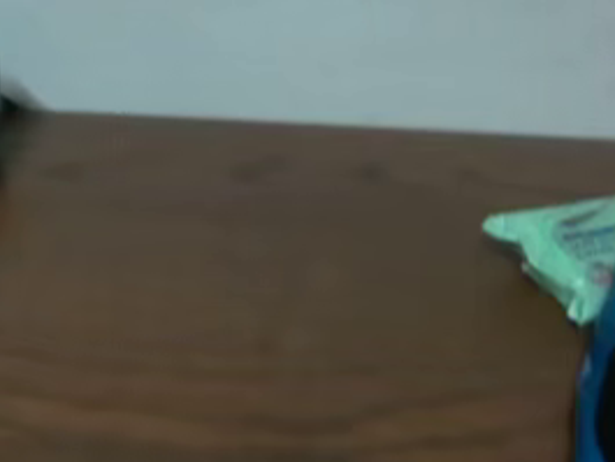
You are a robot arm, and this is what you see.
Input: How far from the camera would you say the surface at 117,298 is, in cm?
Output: Roughly 41.0 cm from the viewpoint.
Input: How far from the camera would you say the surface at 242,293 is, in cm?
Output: Roughly 42.7 cm from the viewpoint.
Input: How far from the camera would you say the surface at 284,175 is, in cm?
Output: Roughly 55.0 cm from the viewpoint.
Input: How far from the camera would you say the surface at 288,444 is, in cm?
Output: Roughly 34.1 cm from the viewpoint.
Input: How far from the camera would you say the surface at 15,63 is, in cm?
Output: Roughly 57.9 cm from the viewpoint.
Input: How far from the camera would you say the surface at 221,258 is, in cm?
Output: Roughly 45.3 cm from the viewpoint.
